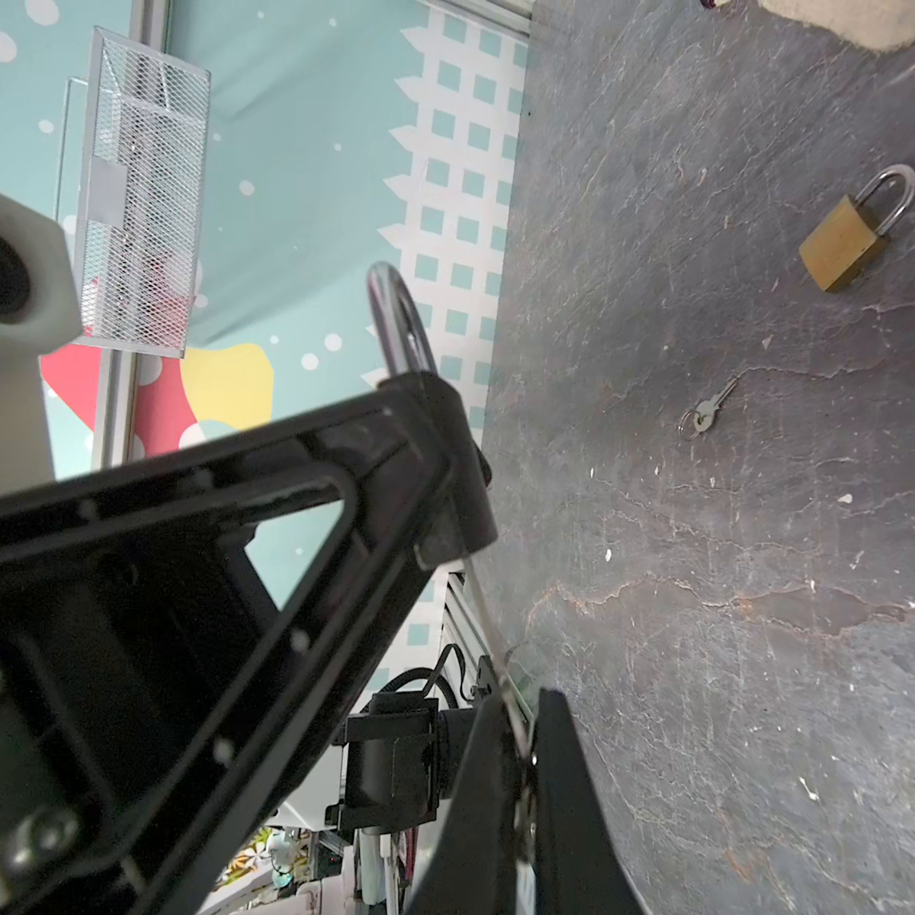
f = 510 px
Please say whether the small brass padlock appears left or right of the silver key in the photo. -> right
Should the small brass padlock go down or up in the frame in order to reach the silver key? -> down
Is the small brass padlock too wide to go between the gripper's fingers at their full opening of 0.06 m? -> no
